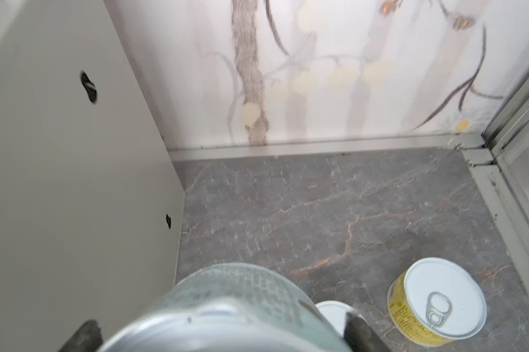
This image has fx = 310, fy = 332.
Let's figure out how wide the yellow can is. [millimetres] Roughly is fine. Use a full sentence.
To grasp the yellow can, the gripper must open about 92 millimetres.
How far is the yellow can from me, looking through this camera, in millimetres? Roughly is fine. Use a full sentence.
Seen from the camera, the yellow can lies at a depth of 327 millimetres.
